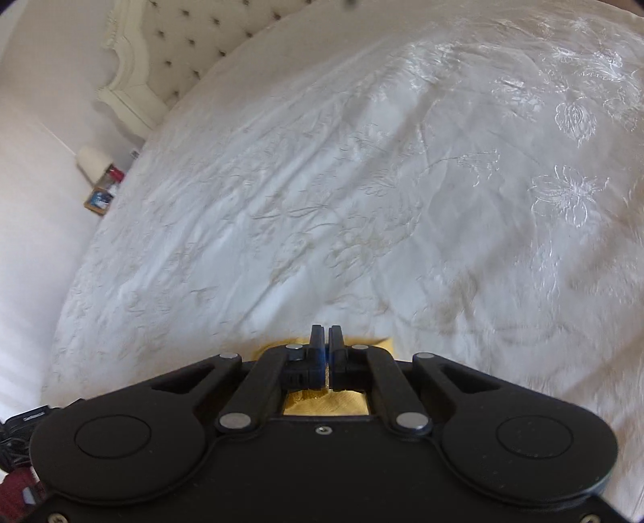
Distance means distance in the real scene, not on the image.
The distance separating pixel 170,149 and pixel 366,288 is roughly 39.5 inches.
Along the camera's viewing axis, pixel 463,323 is 6.9 inches out.
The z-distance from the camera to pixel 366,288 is 8.9 inches.
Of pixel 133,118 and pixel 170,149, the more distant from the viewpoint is pixel 133,118.
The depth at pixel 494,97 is 9.9 inches.
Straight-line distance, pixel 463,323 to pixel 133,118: 68.6 inches.
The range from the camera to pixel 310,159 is 14.6 inches.
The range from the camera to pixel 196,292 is 13.7 inches.
